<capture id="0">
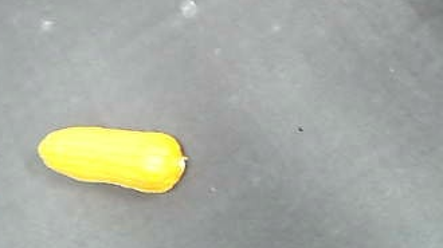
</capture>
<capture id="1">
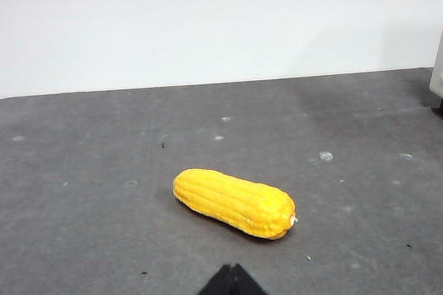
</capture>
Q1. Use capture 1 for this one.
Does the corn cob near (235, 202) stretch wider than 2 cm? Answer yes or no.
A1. yes

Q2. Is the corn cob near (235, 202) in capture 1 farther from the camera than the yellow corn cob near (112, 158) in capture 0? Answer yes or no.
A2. no

